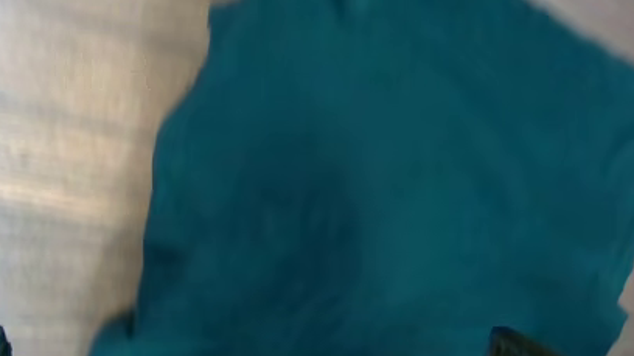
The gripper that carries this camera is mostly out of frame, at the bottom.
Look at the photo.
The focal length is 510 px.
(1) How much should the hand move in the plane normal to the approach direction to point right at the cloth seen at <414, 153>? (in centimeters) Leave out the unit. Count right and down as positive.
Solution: (11.9, 7.6)
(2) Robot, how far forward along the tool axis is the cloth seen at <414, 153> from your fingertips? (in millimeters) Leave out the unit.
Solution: 263
